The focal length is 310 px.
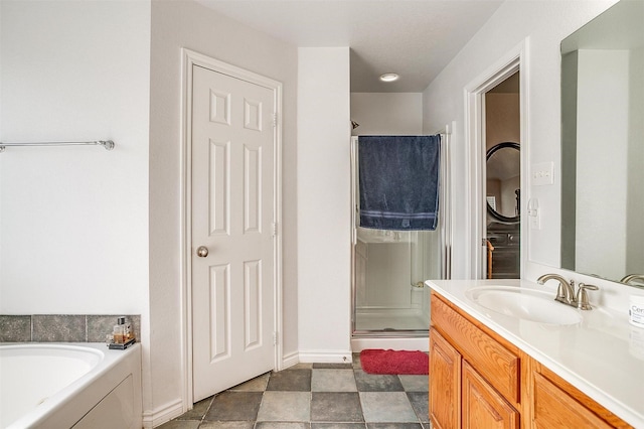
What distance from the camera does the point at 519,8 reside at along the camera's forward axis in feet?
5.47

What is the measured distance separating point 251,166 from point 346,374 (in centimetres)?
160

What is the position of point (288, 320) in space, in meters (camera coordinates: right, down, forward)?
(-0.25, 0.80, 2.34)

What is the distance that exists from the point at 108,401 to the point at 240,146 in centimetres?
152

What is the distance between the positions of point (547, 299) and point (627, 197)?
46 centimetres

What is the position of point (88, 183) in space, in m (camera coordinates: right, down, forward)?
(-1.25, -0.16, 1.67)

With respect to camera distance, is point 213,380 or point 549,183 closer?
point 549,183

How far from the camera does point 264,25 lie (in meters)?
2.09

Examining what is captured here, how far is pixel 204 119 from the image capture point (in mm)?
1908

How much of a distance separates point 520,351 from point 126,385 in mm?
1733

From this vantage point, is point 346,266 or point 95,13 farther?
point 346,266

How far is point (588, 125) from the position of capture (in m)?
1.26

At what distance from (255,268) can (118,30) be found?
1.57 m

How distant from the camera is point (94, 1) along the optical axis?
165 cm

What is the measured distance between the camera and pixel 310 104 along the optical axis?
2.38 metres

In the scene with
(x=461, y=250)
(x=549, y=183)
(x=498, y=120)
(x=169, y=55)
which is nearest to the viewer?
(x=549, y=183)

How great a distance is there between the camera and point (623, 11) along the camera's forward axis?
43.3 inches

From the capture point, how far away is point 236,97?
6.74ft

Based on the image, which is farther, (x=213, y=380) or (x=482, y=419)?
(x=213, y=380)

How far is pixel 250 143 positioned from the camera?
2.12 m

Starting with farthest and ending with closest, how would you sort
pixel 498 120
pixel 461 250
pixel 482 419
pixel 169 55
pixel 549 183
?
pixel 498 120 > pixel 461 250 > pixel 169 55 > pixel 549 183 > pixel 482 419

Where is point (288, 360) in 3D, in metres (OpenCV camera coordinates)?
(-0.25, 1.08, 2.32)

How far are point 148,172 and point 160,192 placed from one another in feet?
0.40
